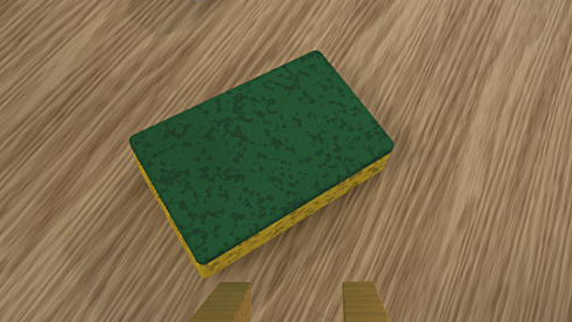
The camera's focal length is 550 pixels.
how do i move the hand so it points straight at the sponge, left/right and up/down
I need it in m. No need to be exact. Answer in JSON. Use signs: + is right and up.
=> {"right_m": -0.02, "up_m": 0.03}
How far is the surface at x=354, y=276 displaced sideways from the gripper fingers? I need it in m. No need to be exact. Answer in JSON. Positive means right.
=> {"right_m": 0.02}
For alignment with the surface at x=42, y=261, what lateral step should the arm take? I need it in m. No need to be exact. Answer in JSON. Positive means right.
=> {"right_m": -0.12}
